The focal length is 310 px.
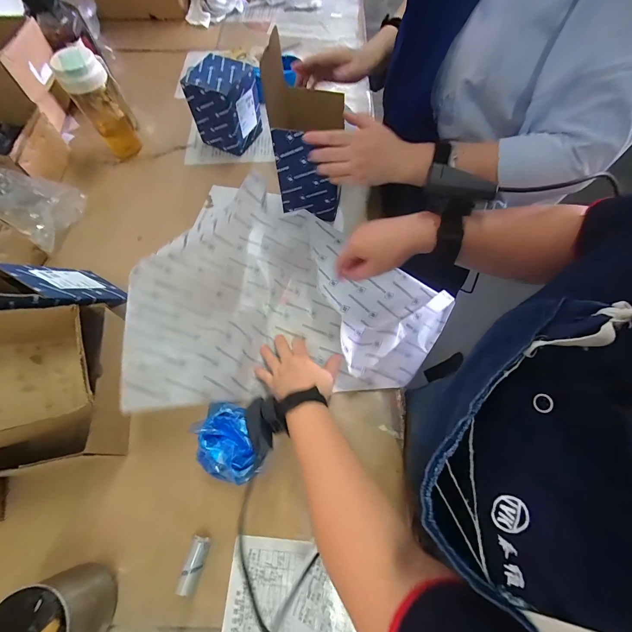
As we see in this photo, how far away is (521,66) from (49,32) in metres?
0.911

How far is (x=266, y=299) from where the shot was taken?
526mm

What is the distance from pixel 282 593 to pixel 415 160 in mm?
583

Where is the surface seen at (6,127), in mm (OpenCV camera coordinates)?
(-631, -384, 639)

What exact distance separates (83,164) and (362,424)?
0.831 metres

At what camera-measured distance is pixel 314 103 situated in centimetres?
52.8

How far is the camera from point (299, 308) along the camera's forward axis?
1.762 feet

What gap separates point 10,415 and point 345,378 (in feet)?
1.467

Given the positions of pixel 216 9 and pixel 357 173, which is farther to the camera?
pixel 216 9

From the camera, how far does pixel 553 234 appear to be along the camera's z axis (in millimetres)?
338

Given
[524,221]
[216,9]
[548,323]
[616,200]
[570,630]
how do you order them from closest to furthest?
[570,630]
[548,323]
[616,200]
[524,221]
[216,9]

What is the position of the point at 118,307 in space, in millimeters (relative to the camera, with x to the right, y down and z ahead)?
(-300, -13, 476)

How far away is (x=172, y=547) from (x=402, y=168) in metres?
0.589

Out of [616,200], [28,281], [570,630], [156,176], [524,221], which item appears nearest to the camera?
[570,630]

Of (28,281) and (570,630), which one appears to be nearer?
(570,630)

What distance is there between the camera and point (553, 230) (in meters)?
0.338

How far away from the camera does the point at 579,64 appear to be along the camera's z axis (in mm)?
341

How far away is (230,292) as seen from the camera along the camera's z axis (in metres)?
0.512

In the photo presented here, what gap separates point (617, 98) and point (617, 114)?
1.5 cm

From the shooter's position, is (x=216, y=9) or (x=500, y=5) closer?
(x=500, y=5)

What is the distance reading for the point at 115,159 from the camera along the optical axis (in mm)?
712

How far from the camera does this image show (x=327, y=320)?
0.528 metres

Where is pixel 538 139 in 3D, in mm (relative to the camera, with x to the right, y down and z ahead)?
(275, -219, 388)
